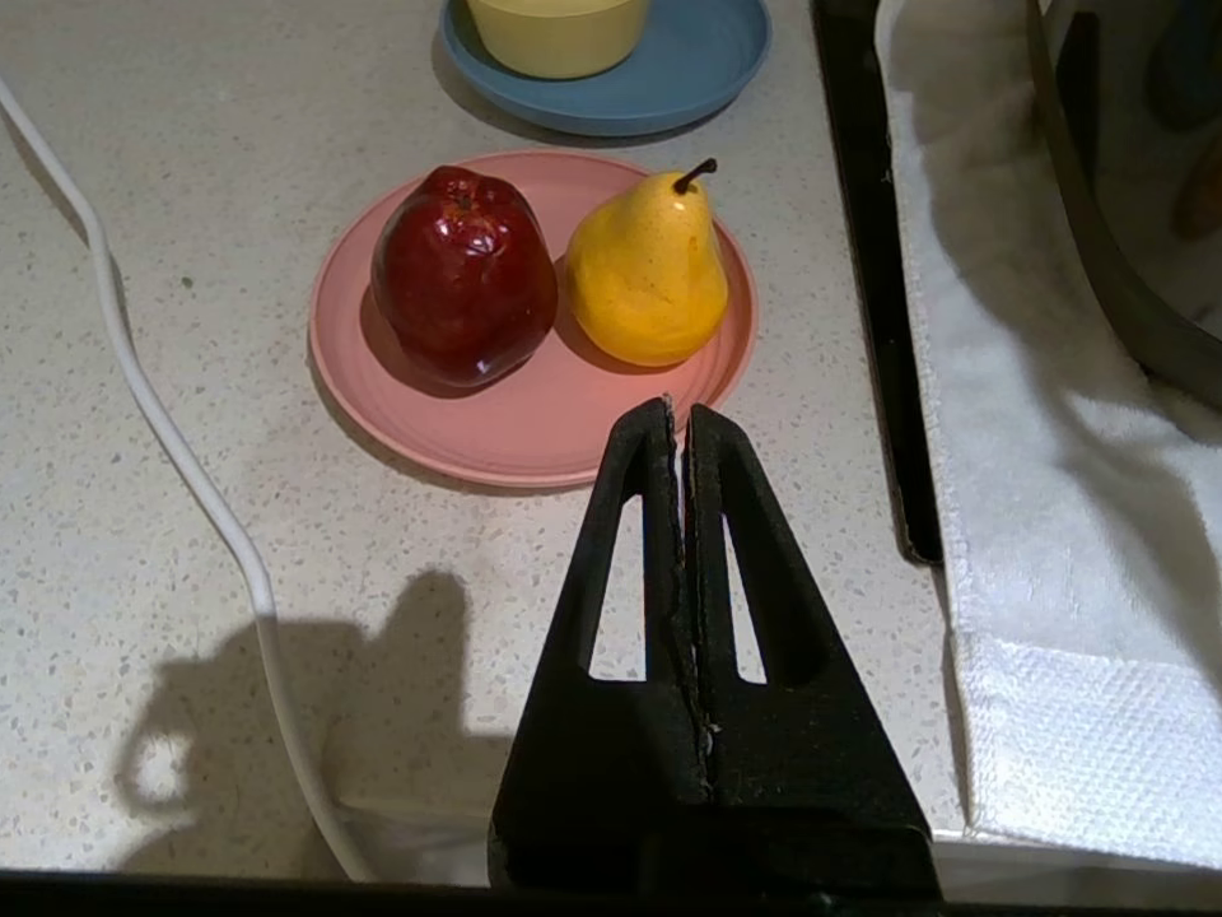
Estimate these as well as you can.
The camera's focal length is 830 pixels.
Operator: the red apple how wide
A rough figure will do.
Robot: My estimate is 65 mm.
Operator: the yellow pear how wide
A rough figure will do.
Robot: My estimate is 62 mm.
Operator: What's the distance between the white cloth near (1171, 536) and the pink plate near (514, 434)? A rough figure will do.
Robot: Approximately 258 mm.
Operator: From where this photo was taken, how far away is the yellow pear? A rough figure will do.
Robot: 311 mm, roughly.
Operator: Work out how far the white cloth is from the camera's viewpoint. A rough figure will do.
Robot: That's 314 mm.
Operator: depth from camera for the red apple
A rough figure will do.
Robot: The camera is 288 mm from the red apple.
